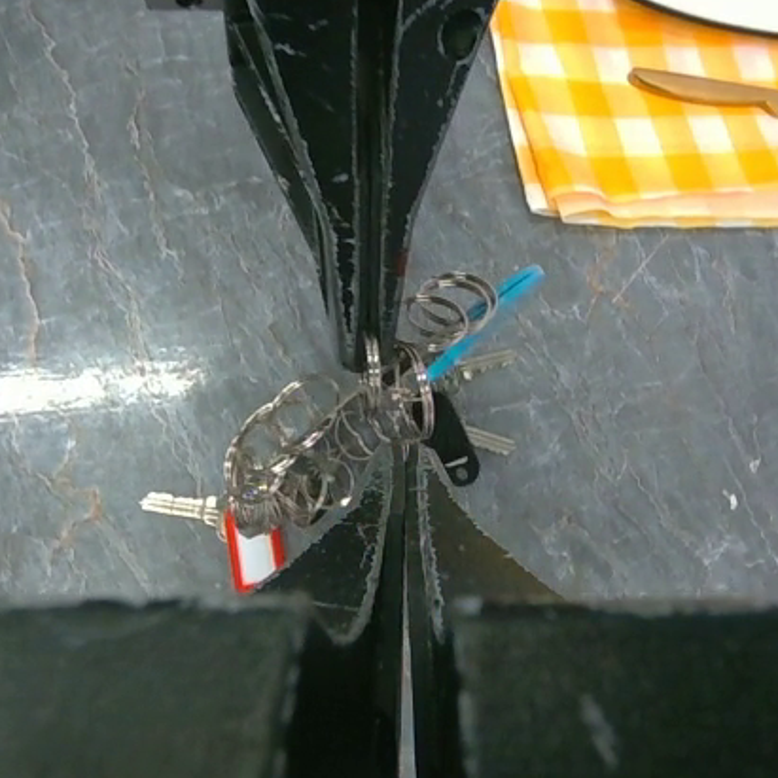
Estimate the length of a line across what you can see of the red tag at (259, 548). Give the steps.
Actual size ≈ 2.2 cm
Endpoints: (230, 553), (282, 545)
Apparent size = √((282 − 230)² + (553 − 545)²) = 53 px
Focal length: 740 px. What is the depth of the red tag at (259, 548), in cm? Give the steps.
Distance = focal length × actual size / apparent size = 740 × 2.2 / 53 = 30.7 cm
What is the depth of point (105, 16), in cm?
37.2
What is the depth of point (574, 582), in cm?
35.1
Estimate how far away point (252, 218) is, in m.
0.362
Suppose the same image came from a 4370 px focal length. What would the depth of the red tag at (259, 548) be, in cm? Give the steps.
Distance = focal length × actual size / apparent size = 4370 × 2.2 / 53 = 181.4 cm
